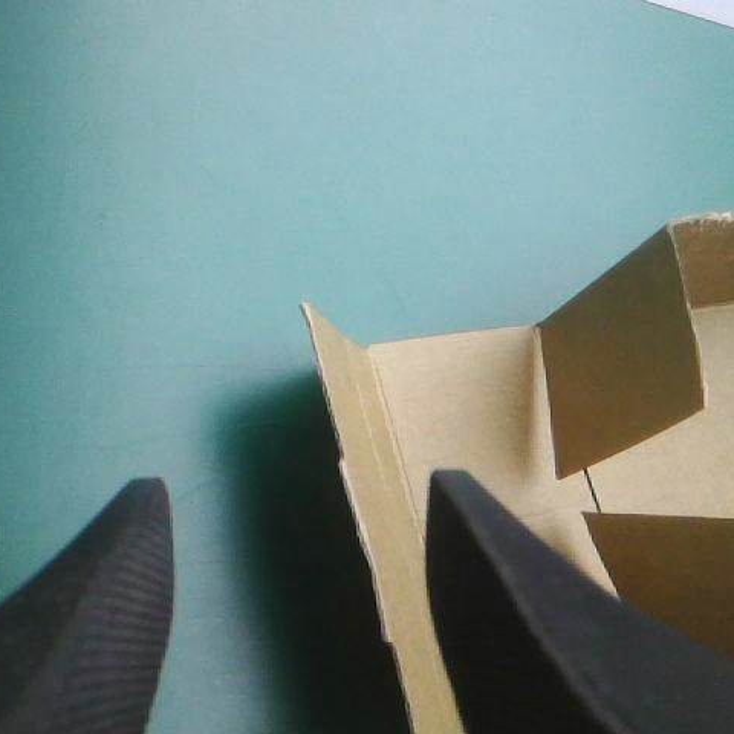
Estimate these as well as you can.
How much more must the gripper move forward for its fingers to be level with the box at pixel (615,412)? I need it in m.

0.169 m.

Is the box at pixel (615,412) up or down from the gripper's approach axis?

Down.

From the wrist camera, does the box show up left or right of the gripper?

Right.

